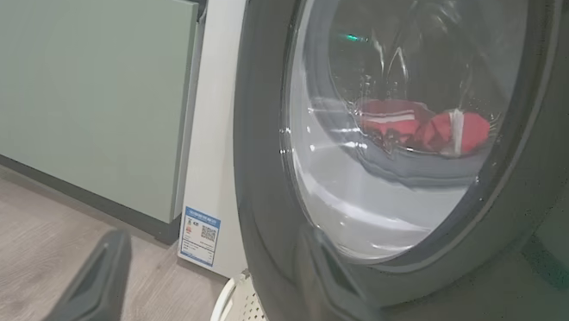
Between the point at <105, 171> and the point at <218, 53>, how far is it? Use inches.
13.7 in
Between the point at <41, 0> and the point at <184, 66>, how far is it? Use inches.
11.0 in
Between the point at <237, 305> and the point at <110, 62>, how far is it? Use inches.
17.5 in
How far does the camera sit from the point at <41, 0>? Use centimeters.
68.6 cm
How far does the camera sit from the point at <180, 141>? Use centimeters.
70.4 cm
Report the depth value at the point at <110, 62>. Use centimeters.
68.9 cm
